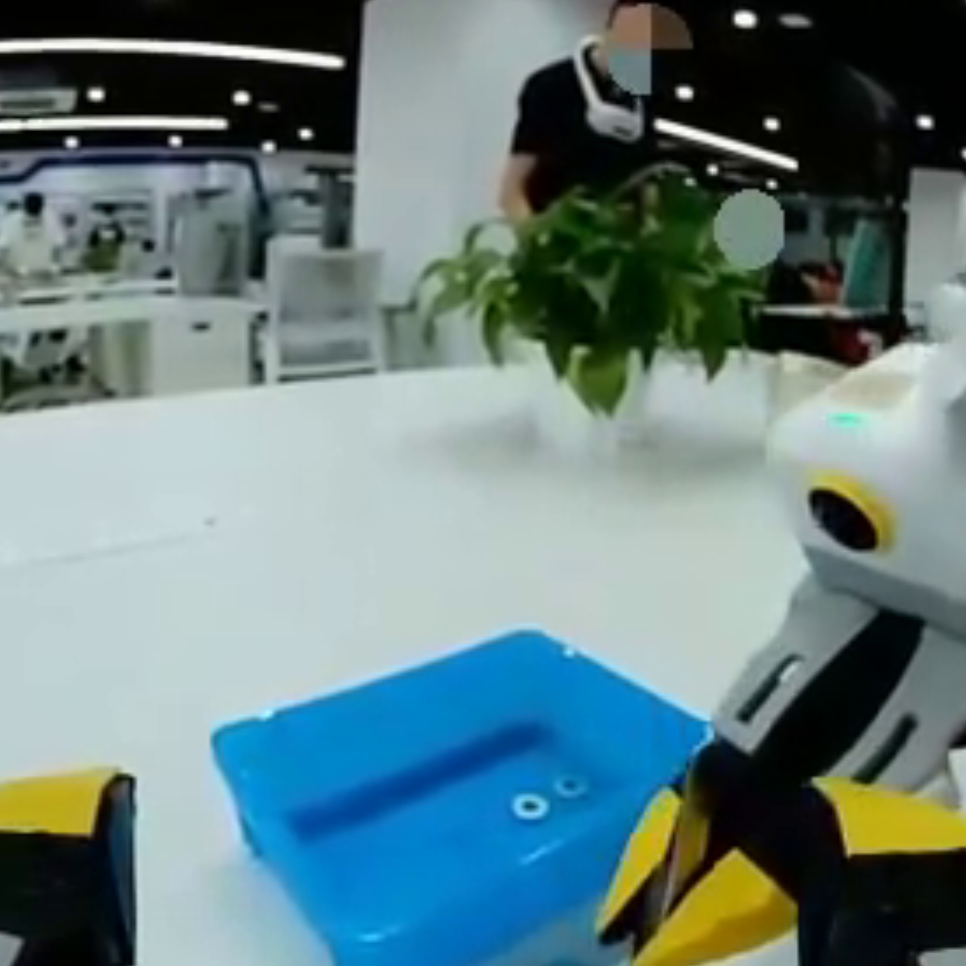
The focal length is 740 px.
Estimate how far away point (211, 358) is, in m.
2.695
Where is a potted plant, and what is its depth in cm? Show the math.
Pixel: (617, 278)
Edges: (558, 201), (631, 394)
Apparent size = sqrt((631 - 558)**2 + (394 - 201)**2) = 206 px
True size ~ 22.0 cm
Distance from the camera = focal length * true size / apparent size = 740 * 22.0 / 206 = 79.0 cm
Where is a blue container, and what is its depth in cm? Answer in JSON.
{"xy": [439, 810], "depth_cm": 28.7}
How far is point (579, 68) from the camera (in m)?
1.619
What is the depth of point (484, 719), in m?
0.332
